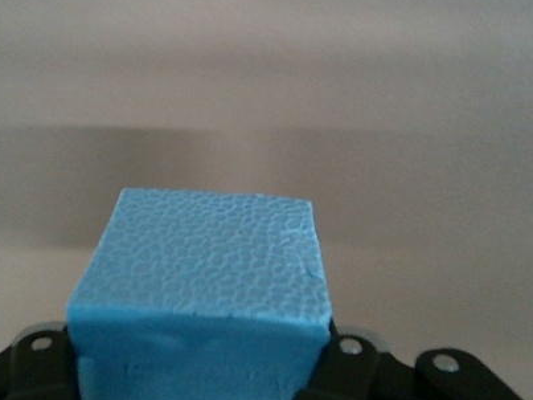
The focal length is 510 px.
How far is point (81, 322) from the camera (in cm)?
10.9
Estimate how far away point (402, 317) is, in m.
0.27
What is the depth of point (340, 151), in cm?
23.1
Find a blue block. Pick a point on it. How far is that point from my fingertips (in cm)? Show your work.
Where the fingertips would meet: pixel (208, 319), depth ≈ 16.4 cm
Blue block: pixel (200, 307), depth ≈ 11.1 cm
Ahead = object depth − fingertip depth = 11.1 − 16.4 = -5.3 cm
Right of the fingertips ≈ 0.2 cm
Down from the fingertips ≈ -2.3 cm
Distance = √(ahead² + right² + down²) = √((-5.3)² + 0.2² + (-2.3)²) = 5.8 cm
